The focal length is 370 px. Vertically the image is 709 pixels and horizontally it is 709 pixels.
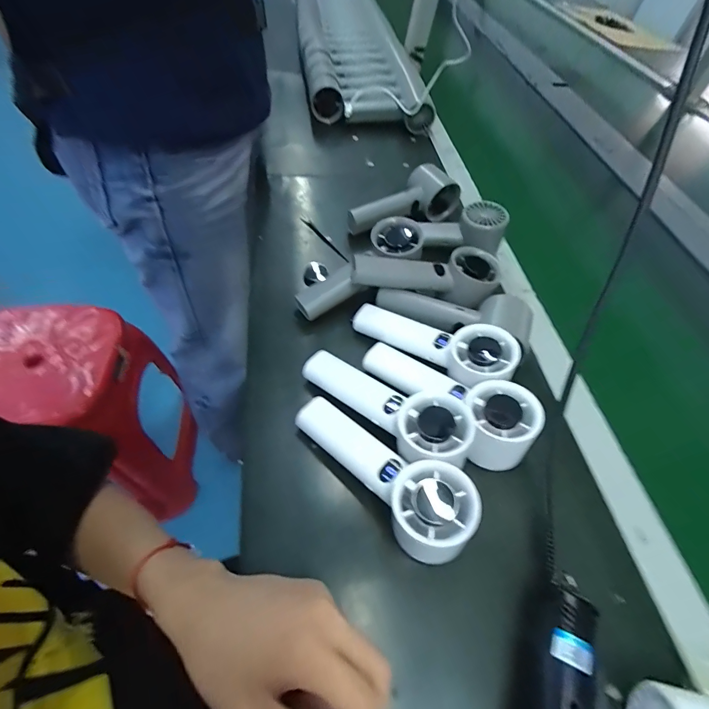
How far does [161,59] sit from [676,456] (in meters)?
1.00

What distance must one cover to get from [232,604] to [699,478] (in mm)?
811

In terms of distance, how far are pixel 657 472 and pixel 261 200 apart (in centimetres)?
84.1

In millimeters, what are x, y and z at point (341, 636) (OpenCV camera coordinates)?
(-8, 158, 208)

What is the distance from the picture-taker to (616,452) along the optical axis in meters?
0.34

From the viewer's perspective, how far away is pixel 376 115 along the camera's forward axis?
65.1 centimetres

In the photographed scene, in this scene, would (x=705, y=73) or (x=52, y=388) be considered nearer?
(x=52, y=388)

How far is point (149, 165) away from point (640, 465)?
936 millimetres

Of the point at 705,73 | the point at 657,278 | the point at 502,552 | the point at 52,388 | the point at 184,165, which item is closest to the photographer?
the point at 502,552

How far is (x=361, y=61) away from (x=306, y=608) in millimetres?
907

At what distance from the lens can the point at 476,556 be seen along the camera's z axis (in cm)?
29.5

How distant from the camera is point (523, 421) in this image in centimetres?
29.3

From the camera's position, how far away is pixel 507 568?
0.28 meters

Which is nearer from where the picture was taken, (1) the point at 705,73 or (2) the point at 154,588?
(2) the point at 154,588

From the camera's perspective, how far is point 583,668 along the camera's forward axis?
220 millimetres

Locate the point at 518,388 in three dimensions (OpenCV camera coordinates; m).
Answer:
(0.135, 0.028, 0.304)

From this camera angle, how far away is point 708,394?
685 millimetres

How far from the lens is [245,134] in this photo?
1.527 ft

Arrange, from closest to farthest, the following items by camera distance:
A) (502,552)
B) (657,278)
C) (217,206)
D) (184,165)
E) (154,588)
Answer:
(154,588), (502,552), (184,165), (217,206), (657,278)

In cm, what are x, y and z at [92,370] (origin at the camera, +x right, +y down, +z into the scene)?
(-50.7, 3.1, 71.8)

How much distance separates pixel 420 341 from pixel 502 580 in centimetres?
20.7

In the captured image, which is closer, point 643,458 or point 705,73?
point 643,458

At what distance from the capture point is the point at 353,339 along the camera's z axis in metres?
0.40
